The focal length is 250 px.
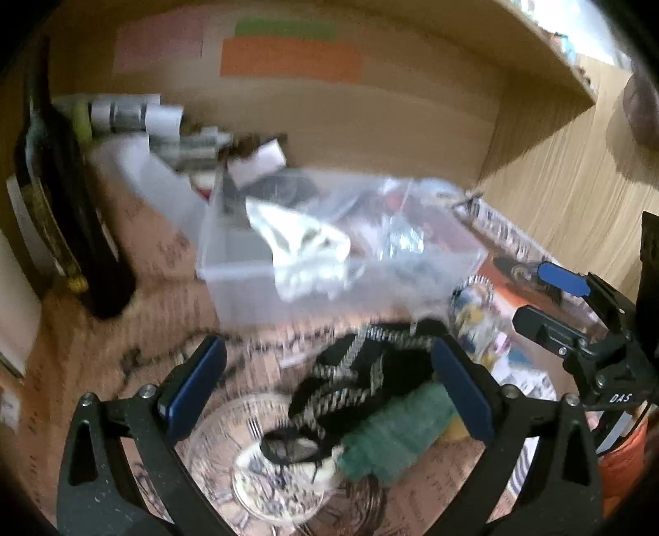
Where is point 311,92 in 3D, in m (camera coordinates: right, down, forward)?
(-0.026, -0.254, 0.308)

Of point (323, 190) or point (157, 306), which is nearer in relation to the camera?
point (157, 306)

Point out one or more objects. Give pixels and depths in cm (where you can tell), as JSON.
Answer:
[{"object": "clear bin", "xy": [231, 264]}, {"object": "white cloth", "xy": [304, 243], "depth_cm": 22.7}]

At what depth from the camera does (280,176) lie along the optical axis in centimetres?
28.3

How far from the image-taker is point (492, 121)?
15.19 inches

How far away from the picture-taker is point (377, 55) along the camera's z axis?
11.05 inches

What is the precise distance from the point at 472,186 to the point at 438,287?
0.39m

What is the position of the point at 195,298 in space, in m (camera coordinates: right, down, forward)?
(-0.130, 0.031, 0.220)

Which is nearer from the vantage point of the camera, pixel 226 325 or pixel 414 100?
pixel 226 325

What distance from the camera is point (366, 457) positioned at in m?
0.11

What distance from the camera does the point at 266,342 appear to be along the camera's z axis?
199mm

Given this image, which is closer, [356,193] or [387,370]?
[387,370]

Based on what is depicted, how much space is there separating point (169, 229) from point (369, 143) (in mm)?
332

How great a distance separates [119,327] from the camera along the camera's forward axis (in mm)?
176

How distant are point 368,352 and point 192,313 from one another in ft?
0.53

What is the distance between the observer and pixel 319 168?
396 millimetres

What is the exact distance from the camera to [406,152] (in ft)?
1.35

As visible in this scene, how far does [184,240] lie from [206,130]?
16.3 centimetres
